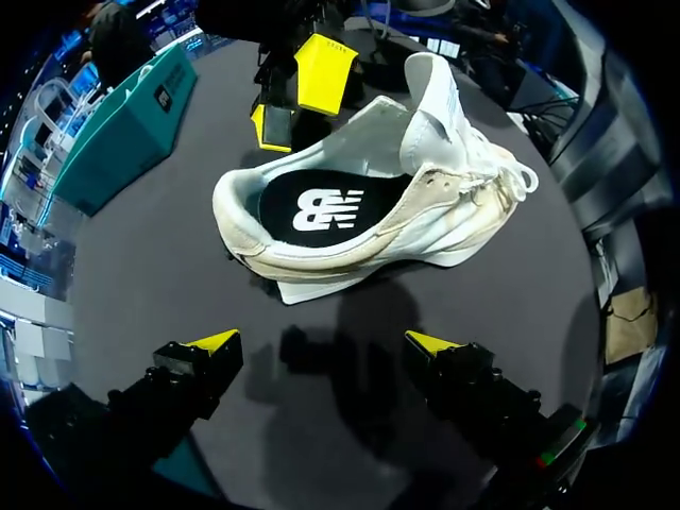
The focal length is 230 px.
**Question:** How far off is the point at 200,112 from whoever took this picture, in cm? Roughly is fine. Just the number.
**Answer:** 32

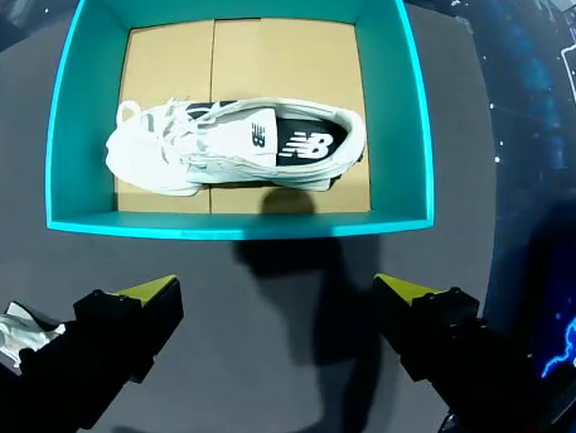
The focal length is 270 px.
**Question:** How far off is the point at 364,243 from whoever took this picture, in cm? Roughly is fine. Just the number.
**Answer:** 36

